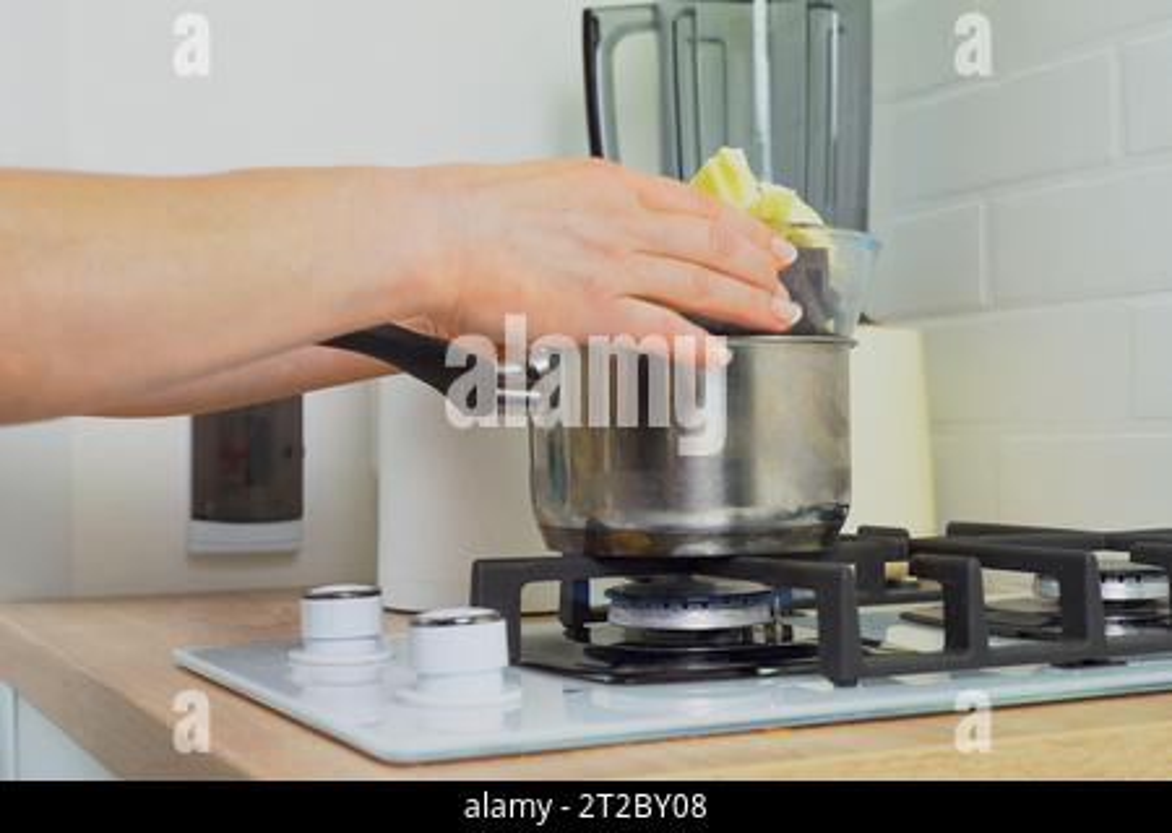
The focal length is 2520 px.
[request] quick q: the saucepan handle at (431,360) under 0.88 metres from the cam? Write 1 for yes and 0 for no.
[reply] 0
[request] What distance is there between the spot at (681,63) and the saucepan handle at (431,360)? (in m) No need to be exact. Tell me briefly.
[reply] About 0.7 metres, straight-line.
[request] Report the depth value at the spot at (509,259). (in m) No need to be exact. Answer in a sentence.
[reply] I'd say 1.2 metres.
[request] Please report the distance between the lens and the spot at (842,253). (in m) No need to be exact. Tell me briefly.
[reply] Roughly 1.3 metres.
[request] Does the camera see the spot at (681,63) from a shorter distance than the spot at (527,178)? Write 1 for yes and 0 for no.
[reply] 0
